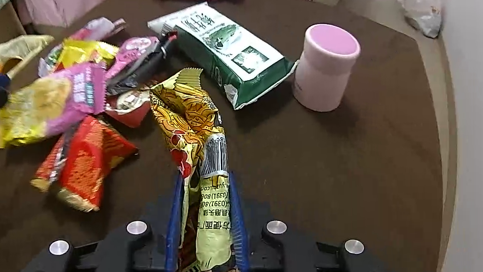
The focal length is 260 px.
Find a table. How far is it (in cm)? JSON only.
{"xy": [350, 168], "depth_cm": 18.5}
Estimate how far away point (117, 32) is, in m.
0.310
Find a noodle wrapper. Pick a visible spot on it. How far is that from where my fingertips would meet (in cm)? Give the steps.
Where the fingertips would meet: pixel (206, 185), depth: about 12.9 cm
Noodle wrapper: pixel (204, 235), depth: about 9.7 cm
Forward = object depth - fingertip depth = 9.7 - 12.9 = -3.2 cm
Right of the fingertips: about -0.1 cm
Down from the fingertips: about 1.2 cm
Total distance = sqrt(forward^2 + right^2 + down^2) = sqrt((-3.2)^2 + (-0.1)^2 + 1.2^2) = 3.4 cm
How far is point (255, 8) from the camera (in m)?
0.345
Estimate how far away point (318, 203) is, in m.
0.171
